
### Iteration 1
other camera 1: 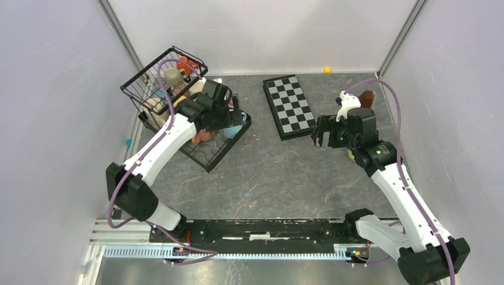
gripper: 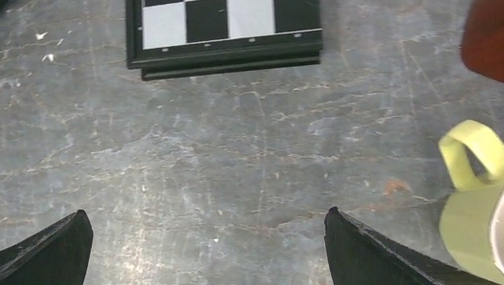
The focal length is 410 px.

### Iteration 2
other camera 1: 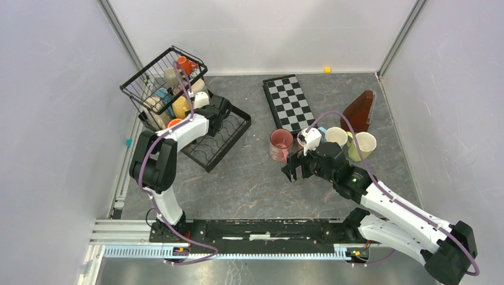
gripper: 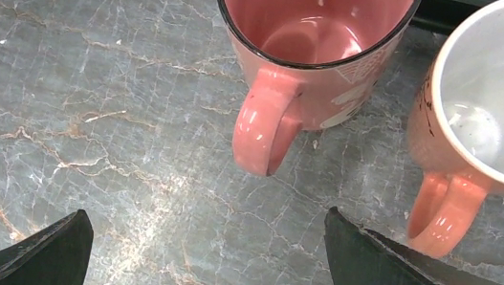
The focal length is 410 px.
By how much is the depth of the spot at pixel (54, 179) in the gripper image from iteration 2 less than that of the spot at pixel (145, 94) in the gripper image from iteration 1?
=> 2.8 inches.

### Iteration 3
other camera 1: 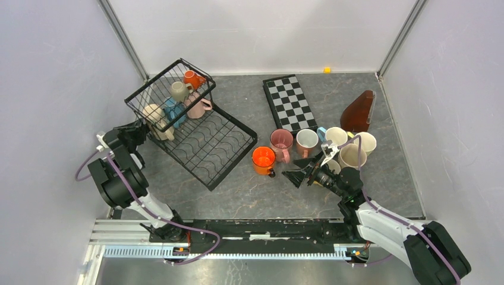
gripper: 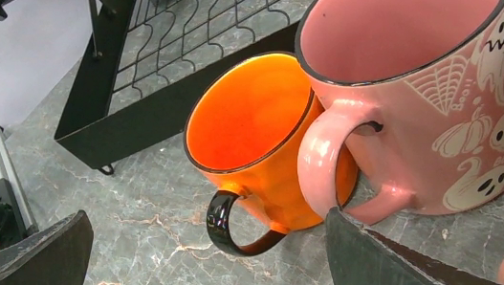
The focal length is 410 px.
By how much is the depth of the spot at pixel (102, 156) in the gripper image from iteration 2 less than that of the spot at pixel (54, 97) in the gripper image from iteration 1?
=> 3.2 inches.
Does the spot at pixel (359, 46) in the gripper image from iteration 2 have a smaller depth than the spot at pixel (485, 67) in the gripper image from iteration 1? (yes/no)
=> Yes.
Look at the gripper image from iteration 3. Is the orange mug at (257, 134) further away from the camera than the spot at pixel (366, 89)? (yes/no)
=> Yes.
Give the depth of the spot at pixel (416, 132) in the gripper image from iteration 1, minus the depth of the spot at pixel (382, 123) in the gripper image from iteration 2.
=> 2.5 inches.
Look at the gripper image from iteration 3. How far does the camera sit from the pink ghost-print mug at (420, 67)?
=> Approx. 6.2 inches.
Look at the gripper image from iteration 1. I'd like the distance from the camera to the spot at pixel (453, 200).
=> Approx. 11.8 inches.
